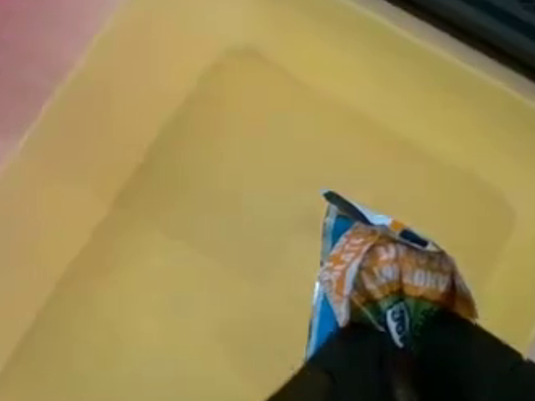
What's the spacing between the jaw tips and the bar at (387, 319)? Around 21 millimetres to the bar at (387, 319).
